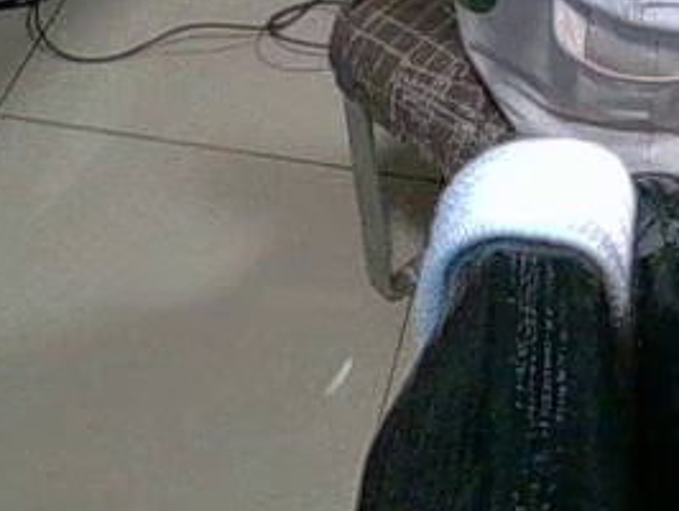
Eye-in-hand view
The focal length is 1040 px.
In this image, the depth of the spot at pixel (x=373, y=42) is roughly 28.6 inches.
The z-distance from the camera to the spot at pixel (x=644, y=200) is 3.5 inches.
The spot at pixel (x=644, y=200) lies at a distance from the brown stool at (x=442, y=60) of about 24.6 inches.
